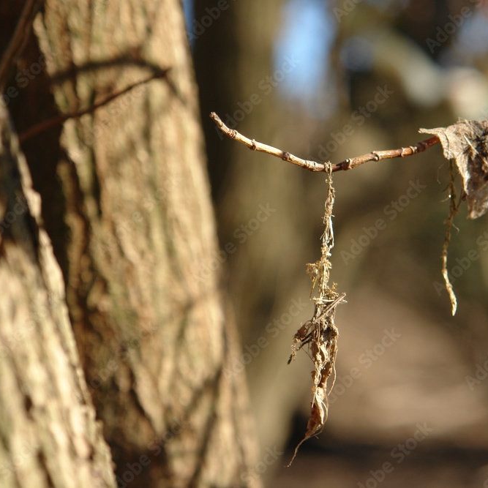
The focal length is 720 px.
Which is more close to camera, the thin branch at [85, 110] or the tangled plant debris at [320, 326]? the tangled plant debris
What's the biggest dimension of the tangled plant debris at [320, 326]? ~6.2 inches
